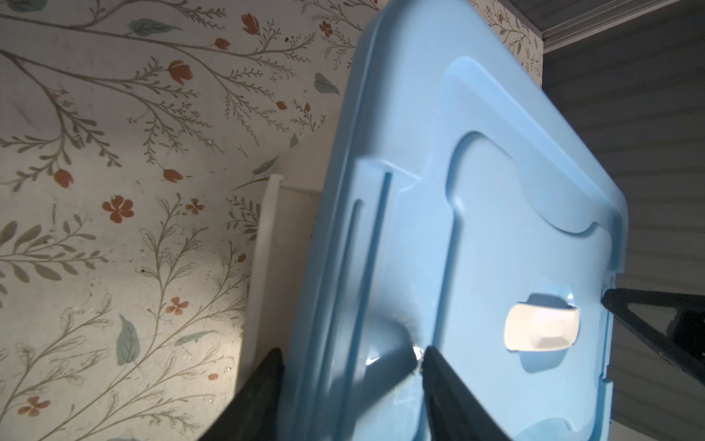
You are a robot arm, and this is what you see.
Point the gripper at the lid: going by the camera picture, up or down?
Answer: Up.
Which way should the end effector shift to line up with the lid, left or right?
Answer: Right, judging by the image.
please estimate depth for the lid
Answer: The camera is 10.9cm from the lid.
